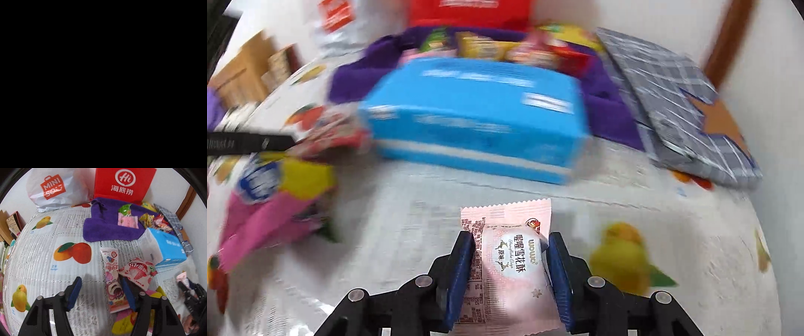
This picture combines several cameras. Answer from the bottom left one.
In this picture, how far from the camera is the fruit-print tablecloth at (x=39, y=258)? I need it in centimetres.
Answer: I'd estimate 13.8cm.
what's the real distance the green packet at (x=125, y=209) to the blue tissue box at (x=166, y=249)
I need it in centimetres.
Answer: 17.3cm
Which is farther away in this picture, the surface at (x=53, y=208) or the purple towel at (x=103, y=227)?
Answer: The surface at (x=53, y=208) lies farther out.
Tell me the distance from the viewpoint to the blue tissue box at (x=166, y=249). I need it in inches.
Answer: The blue tissue box at (x=166, y=249) sits about 4.9in away.
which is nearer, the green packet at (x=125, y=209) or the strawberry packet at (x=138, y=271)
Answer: Should be the strawberry packet.
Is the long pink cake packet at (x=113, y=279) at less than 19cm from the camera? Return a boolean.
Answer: True
